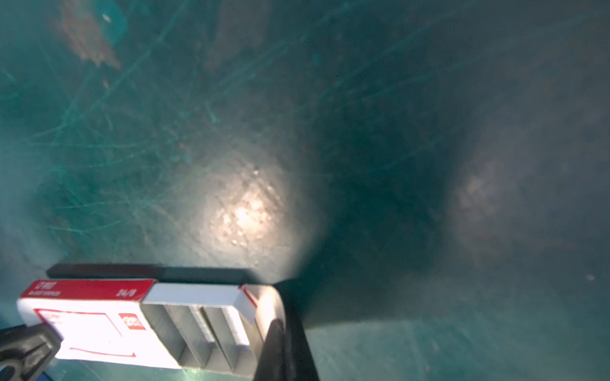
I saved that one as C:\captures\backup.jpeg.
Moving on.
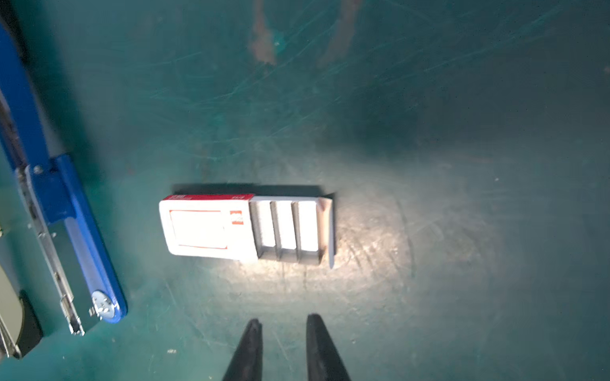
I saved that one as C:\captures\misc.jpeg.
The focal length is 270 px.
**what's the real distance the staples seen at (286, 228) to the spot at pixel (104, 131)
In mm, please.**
155 mm

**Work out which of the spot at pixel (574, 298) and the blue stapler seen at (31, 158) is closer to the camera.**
The spot at pixel (574, 298)

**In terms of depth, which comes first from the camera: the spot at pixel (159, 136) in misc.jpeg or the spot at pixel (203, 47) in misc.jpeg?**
The spot at pixel (203, 47) in misc.jpeg

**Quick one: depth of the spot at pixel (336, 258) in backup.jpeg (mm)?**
80 mm

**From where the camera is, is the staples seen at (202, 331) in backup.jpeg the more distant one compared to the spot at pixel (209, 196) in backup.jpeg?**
Yes

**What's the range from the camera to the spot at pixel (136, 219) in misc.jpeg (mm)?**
207 mm

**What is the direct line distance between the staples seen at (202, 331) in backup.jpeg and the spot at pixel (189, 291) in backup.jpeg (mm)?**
20 mm

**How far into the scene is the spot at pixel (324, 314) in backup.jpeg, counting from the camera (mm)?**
94 mm

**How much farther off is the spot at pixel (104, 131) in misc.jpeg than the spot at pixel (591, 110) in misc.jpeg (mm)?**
70 mm

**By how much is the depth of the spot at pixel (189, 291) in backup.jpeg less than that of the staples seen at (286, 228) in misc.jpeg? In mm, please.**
71 mm

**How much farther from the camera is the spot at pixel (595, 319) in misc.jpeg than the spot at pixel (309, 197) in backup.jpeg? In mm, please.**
72 mm

